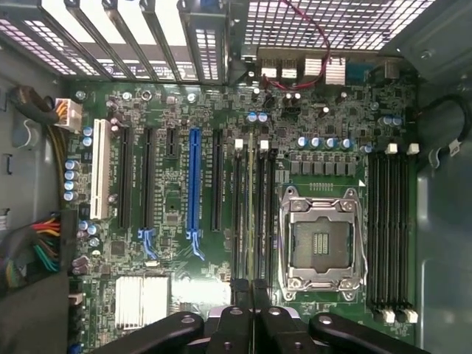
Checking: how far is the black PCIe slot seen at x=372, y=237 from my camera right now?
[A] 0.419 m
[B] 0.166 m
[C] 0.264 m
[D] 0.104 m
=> C
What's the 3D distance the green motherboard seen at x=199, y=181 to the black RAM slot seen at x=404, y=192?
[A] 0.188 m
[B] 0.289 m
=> A
